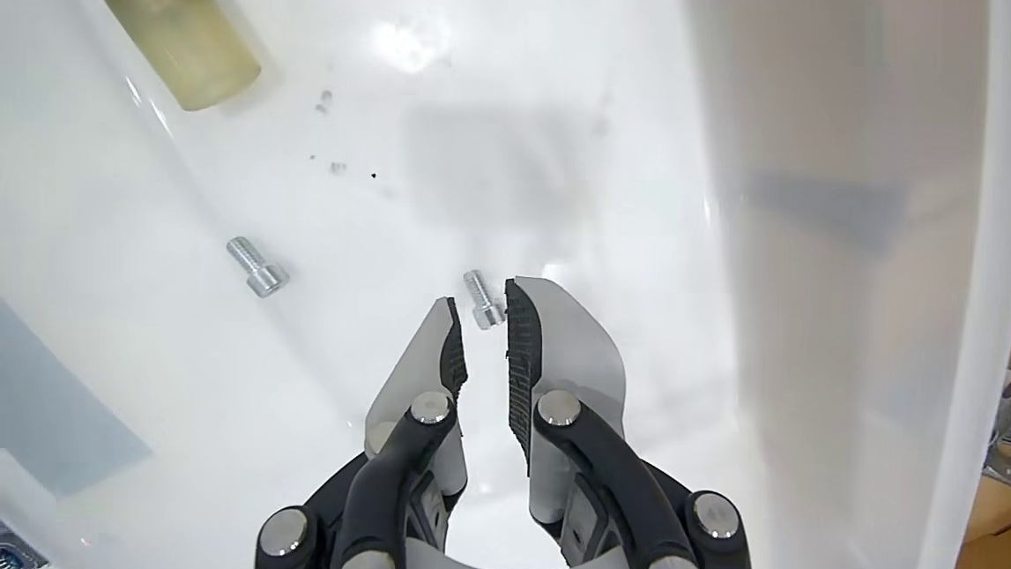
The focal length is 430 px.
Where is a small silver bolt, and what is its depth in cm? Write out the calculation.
Location: (483, 302)
Edges: (468, 271), (495, 325)
Size in the image = sqrt((495 - 468)**2 + (325 - 271)**2) = 60 px
True size ~ 2.5 cm
Distance from the camera = focal length * true size / size in the image = 430 * 2.5 / 60 = 17.9 cm
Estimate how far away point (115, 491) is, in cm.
19.3
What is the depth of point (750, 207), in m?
0.16
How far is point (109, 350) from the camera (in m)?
0.16
